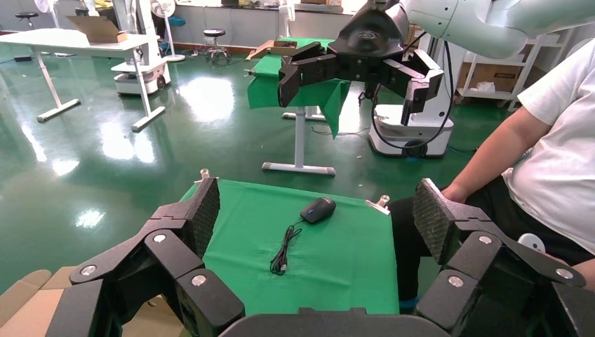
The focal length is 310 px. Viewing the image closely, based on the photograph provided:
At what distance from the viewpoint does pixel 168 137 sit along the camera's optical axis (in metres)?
2.860

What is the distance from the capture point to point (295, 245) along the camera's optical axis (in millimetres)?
750

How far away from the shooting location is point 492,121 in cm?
339.1

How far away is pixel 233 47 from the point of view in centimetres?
573.2

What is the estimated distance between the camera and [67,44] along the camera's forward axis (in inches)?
101.44

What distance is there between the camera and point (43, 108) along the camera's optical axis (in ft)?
10.892

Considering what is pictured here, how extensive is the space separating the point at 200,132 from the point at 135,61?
2.853ft

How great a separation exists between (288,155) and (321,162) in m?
0.302

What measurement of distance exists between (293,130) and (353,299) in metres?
2.513

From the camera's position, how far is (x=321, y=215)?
81.9 cm

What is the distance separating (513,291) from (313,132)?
2.910 meters

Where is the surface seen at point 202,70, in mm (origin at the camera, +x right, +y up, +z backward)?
(-1486, 1580, -4726)

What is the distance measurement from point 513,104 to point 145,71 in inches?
169.99

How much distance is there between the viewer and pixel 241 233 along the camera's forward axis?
2.548ft

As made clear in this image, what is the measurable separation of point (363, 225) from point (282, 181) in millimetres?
1504

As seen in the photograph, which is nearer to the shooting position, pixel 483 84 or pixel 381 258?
pixel 381 258

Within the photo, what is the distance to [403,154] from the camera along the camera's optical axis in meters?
2.609

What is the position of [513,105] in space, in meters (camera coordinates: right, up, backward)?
(2.590, 0.799, -3.630)

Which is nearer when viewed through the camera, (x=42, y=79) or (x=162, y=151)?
(x=162, y=151)

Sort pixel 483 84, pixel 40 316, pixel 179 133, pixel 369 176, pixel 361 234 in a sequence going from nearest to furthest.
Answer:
pixel 40 316 < pixel 361 234 < pixel 369 176 < pixel 179 133 < pixel 483 84

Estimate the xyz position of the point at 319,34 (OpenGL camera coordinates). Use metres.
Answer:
(0.381, 2.443, -5.406)

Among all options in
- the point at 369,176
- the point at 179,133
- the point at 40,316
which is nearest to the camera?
the point at 40,316
